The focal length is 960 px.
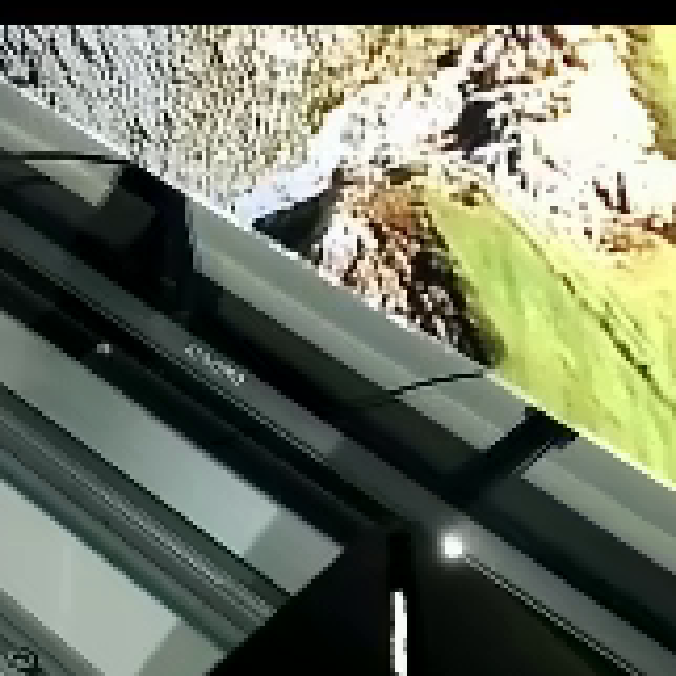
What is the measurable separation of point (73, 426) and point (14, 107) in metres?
0.105

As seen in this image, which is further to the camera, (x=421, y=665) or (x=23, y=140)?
(x=23, y=140)

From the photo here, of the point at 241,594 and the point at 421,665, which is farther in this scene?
the point at 241,594

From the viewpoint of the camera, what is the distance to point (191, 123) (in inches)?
11.01

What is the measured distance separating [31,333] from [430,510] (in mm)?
147

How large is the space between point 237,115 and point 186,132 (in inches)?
0.65

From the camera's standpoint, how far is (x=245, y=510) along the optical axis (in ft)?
0.993

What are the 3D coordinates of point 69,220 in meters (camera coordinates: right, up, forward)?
(-0.087, 0.038, 0.310)

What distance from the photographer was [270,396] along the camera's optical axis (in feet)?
0.964

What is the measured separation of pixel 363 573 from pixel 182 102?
18.0cm

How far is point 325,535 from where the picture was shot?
11.55 inches

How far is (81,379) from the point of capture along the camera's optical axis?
0.318 meters

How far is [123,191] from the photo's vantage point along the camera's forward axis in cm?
30.1

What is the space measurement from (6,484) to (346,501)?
12.5 centimetres

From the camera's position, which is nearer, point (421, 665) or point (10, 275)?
point (421, 665)

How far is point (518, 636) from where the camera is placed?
11.8cm

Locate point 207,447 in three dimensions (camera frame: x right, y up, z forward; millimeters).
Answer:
(-42, -35, 305)

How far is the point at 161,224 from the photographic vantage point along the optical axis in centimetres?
29.8

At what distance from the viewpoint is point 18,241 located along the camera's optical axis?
1.047 feet

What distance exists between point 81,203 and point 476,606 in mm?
221

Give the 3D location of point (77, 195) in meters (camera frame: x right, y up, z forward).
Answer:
(-0.083, 0.045, 0.308)
